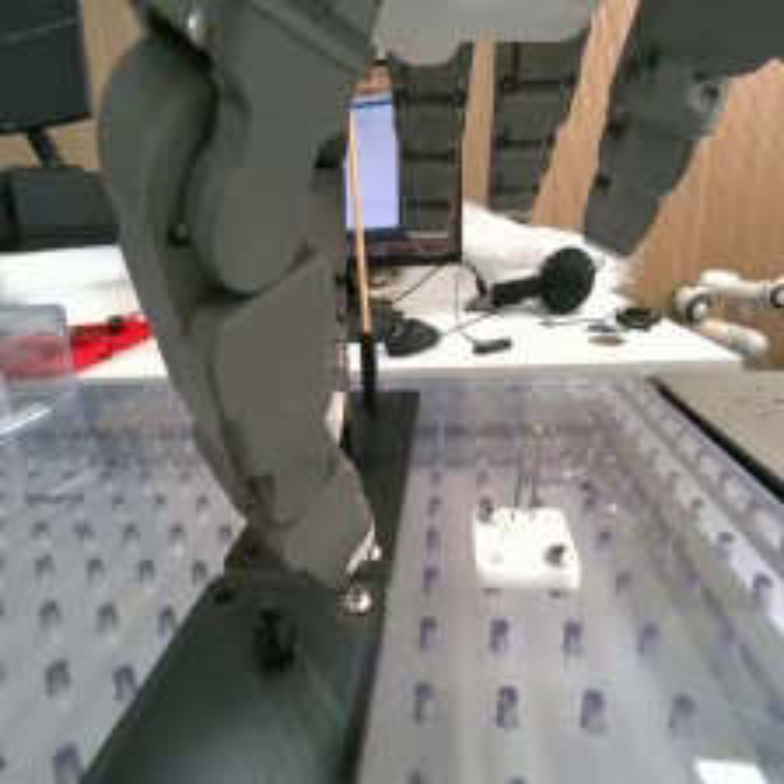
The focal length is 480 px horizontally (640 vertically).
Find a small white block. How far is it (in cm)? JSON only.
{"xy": [523, 547], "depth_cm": 18.9}
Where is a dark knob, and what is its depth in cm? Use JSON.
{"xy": [274, 638], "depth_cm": 14.5}
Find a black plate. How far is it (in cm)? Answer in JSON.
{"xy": [264, 684], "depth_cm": 14.0}
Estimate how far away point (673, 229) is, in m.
2.308
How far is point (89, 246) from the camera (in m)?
1.180
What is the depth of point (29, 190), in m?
1.047
